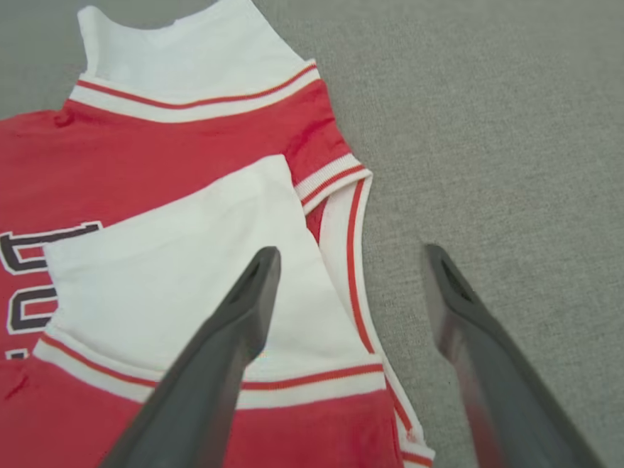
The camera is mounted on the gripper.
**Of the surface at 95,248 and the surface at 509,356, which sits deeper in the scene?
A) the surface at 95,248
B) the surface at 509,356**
A

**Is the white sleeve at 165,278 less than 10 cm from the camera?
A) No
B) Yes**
A

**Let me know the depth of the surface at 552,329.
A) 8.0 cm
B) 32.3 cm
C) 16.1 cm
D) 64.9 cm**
C

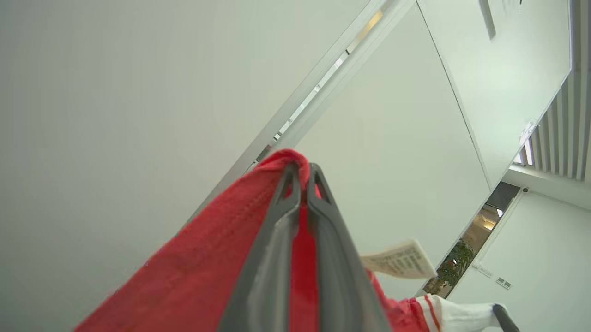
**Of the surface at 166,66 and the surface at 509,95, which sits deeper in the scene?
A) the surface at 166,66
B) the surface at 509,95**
B

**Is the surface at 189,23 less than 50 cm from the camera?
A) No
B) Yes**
B

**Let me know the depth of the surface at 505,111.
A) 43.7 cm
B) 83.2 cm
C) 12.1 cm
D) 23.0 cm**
B

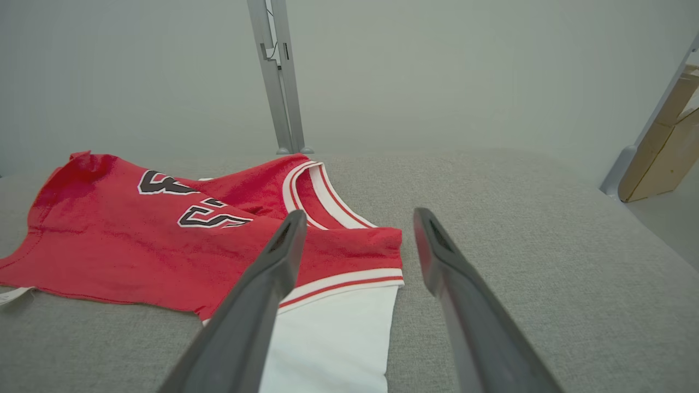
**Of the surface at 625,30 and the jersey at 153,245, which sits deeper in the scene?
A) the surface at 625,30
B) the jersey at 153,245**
A

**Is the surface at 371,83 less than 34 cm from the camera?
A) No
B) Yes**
A

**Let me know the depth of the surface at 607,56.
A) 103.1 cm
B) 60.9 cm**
B

